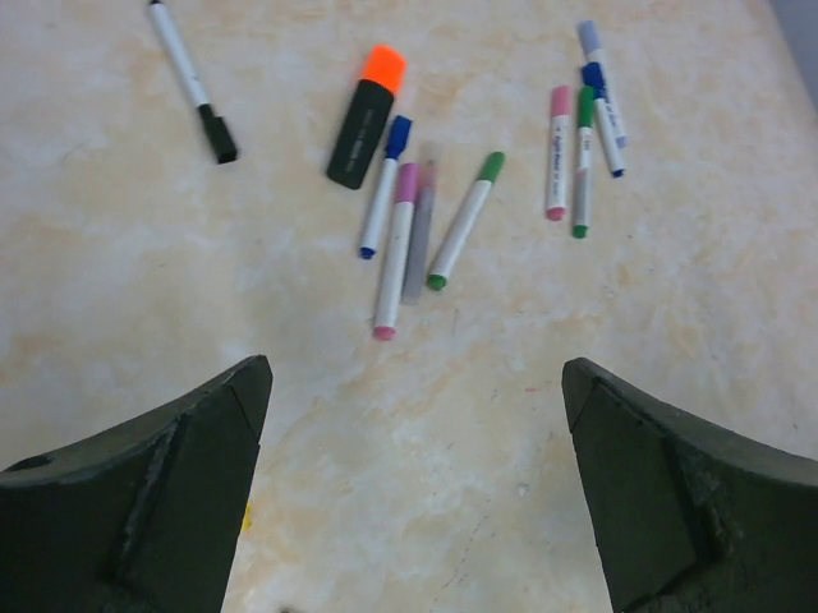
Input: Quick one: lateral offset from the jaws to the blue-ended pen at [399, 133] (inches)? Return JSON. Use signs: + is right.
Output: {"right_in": -0.6}
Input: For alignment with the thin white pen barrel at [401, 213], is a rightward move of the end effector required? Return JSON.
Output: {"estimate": false}
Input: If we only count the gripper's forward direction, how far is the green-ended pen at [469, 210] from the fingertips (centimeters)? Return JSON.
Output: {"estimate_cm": 19.7}
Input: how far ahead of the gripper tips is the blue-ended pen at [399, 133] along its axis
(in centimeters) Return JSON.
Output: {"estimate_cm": 22.5}
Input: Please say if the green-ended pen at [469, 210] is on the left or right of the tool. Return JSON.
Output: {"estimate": "right"}
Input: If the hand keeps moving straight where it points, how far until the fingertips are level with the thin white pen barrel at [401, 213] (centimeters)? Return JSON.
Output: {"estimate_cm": 17.7}
